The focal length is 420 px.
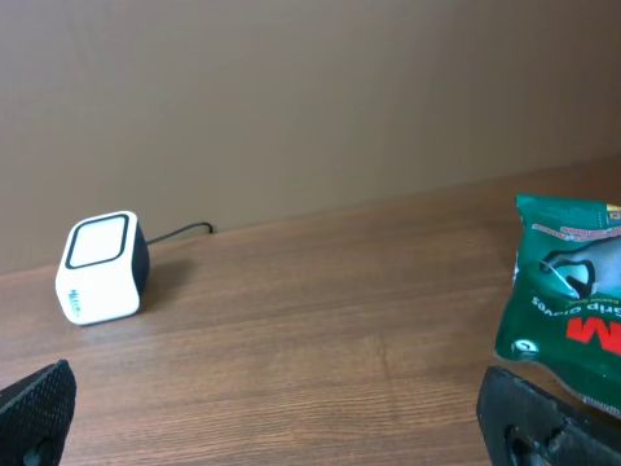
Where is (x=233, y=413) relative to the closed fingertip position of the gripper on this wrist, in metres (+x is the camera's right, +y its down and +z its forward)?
(-0.053, 0.107, 0.230)

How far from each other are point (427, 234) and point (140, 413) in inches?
14.60

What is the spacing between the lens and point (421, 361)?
34.5cm

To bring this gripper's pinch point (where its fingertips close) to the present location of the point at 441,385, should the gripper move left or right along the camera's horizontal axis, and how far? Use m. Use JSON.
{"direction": "right", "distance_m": 0.106}

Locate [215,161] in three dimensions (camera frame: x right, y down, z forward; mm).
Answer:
(-136, -102, 588)

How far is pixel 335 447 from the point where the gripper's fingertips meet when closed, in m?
0.224

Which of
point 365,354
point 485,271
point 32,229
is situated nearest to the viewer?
point 365,354

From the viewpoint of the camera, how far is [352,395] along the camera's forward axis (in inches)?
12.79

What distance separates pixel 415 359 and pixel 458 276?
0.126 metres

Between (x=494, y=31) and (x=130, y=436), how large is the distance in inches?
23.88

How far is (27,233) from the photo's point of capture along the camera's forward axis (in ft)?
2.001

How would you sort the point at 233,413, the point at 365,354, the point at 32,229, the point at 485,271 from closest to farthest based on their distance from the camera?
the point at 233,413 < the point at 365,354 < the point at 485,271 < the point at 32,229

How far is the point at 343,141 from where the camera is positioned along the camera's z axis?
59.4 cm

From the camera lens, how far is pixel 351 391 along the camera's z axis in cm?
32.9

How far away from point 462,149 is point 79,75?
53.1 cm

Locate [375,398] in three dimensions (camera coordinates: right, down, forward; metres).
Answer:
(0.048, 0.124, 0.319)

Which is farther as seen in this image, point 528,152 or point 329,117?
point 528,152

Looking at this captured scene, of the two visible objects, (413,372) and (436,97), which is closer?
(413,372)

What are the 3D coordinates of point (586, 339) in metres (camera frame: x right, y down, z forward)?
(0.185, 0.072, 0.296)

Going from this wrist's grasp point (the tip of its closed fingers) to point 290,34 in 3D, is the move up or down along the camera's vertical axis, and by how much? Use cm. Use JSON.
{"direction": "up", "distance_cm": 28.5}

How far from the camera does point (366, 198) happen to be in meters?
0.636

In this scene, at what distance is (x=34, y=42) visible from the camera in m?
0.497

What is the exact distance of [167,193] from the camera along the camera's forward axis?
0.602 meters

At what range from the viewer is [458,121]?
59.7 cm

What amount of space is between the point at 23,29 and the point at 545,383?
0.659 m

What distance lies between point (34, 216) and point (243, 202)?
0.318m

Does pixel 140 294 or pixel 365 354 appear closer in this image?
pixel 365 354
